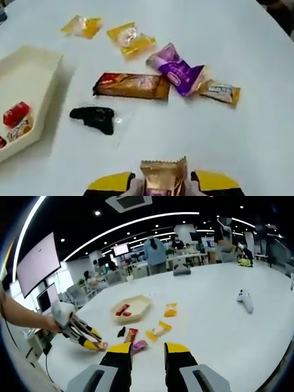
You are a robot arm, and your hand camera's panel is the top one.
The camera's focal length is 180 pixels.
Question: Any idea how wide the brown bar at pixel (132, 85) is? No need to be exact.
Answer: Approximately 0.03 m.

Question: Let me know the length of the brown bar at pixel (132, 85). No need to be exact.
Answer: About 0.09 m.

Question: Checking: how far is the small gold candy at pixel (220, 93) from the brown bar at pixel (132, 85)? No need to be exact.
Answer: Just about 0.10 m.

